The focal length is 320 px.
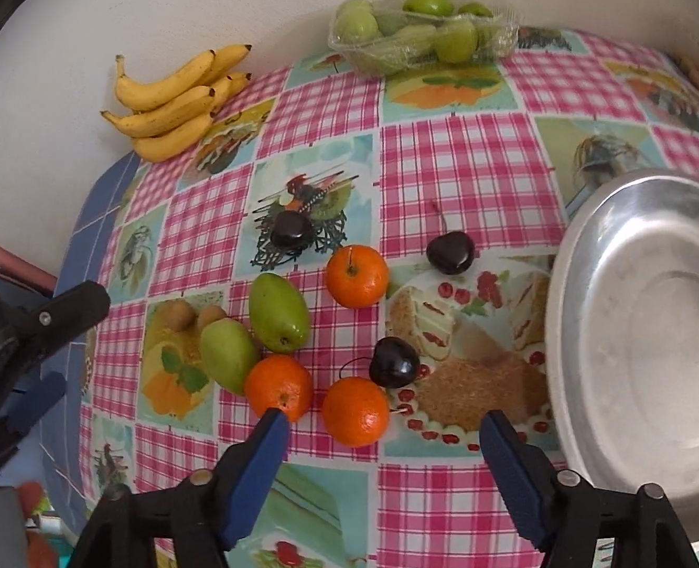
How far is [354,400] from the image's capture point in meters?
0.150

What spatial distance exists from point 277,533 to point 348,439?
0.326 ft

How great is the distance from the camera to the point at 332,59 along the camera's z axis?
33.7 cm

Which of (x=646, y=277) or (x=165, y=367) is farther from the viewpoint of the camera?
(x=165, y=367)

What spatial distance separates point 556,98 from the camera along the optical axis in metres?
0.204

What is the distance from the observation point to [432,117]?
0.776 ft

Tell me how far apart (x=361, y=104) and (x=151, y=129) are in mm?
299

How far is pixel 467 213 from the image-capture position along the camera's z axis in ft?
0.650

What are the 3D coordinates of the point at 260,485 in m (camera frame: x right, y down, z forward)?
(-0.027, 0.057, 0.077)

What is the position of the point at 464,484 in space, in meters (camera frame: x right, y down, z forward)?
(0.060, 0.107, 0.140)

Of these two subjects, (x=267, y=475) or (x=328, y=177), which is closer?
(x=267, y=475)

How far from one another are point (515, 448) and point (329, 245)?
0.180m

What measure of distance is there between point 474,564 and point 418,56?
1.301 ft

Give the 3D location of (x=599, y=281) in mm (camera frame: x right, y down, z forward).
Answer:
(147, -7, 149)

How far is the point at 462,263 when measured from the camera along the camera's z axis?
0.168m

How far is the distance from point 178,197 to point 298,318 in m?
0.258

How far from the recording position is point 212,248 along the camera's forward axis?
0.274 meters

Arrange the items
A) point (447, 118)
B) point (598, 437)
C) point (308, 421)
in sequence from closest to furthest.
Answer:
point (598, 437), point (308, 421), point (447, 118)

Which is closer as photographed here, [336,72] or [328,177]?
[328,177]

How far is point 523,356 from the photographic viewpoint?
15.5 centimetres

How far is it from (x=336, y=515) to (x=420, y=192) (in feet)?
0.716

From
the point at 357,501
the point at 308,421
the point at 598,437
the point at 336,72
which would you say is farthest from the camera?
the point at 336,72

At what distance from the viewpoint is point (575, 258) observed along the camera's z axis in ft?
0.445
